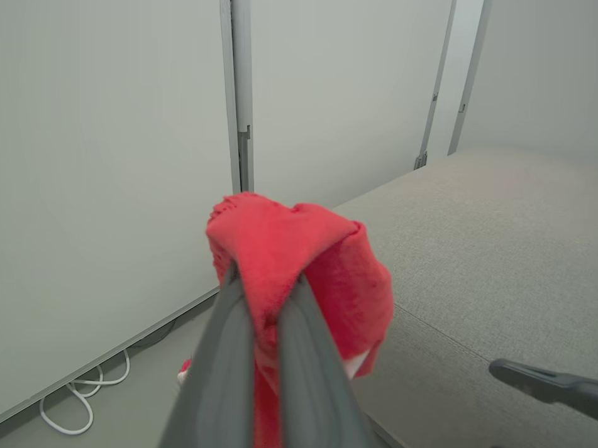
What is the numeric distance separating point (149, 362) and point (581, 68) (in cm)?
158.0

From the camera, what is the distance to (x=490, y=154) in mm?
1073

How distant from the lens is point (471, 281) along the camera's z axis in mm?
467

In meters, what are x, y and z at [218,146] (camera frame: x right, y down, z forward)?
(-0.184, -0.180, 0.686)

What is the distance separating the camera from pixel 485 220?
612mm

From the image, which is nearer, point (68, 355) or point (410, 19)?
point (68, 355)

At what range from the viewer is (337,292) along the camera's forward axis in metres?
0.110

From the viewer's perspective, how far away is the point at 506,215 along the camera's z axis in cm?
62.9

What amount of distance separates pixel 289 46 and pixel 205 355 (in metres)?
0.808

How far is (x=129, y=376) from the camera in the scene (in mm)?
689

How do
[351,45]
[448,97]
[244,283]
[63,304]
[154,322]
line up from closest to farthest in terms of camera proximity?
[244,283] → [63,304] → [154,322] → [351,45] → [448,97]

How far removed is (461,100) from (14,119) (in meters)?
1.513

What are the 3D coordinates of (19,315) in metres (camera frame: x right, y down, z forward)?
(-0.492, 0.164, 0.492)

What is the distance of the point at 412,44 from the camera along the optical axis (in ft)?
3.649

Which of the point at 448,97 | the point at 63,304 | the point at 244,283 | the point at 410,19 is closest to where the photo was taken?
the point at 244,283

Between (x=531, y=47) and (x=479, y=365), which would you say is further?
(x=531, y=47)

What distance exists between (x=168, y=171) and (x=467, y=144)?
4.333 ft

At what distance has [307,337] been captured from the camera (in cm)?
6.3

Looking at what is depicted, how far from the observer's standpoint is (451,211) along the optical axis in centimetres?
64.4

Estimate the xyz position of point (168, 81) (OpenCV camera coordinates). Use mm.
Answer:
(-246, -269, 549)

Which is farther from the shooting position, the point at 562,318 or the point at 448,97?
the point at 448,97

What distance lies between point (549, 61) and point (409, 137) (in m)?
0.524

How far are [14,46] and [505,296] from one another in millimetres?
764
